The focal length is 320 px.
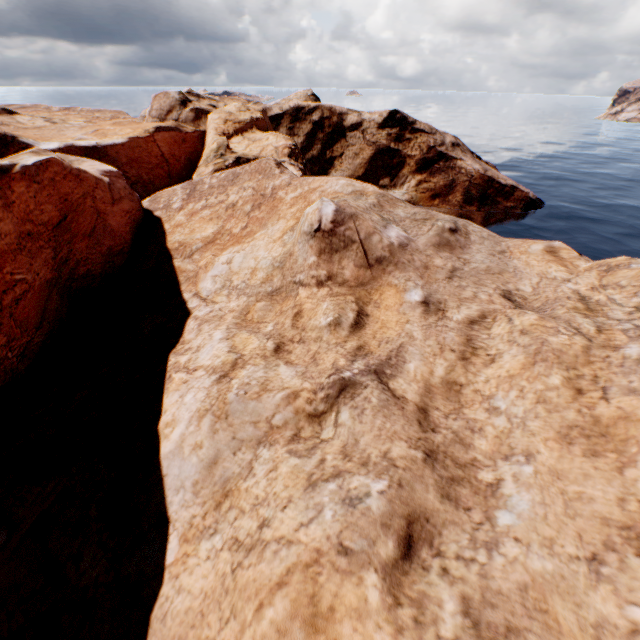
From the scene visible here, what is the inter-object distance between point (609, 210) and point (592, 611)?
165ft

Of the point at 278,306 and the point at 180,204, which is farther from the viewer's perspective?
the point at 180,204

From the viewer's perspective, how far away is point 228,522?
7.63 meters

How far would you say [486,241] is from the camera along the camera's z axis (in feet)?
46.6

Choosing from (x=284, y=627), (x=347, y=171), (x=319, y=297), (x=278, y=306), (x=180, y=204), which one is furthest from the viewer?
(x=347, y=171)

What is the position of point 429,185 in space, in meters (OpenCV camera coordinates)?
(13.54, -16.63, 39.56)

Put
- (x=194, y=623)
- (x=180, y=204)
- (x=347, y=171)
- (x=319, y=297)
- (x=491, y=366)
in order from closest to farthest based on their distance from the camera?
(x=194, y=623) < (x=491, y=366) < (x=319, y=297) < (x=180, y=204) < (x=347, y=171)

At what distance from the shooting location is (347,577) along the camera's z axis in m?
5.90

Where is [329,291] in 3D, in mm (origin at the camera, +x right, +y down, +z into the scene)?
(374, -1121, 12586)

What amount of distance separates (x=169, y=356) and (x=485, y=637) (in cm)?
1164

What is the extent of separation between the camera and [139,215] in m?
19.5

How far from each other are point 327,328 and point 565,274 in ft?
30.5

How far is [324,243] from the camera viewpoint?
43.1 feet

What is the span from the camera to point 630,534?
6.17 meters

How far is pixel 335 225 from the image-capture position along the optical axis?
13.0 metres

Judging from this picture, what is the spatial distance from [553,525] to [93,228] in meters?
20.7

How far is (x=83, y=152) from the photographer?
79.4 ft

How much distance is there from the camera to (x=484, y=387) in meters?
9.48

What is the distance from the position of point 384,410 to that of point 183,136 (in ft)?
107

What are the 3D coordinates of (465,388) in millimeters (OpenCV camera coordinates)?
(4359, 2052, 9586)

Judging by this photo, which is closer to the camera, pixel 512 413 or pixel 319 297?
pixel 512 413

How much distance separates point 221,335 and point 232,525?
697 cm

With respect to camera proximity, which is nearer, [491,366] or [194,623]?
[194,623]
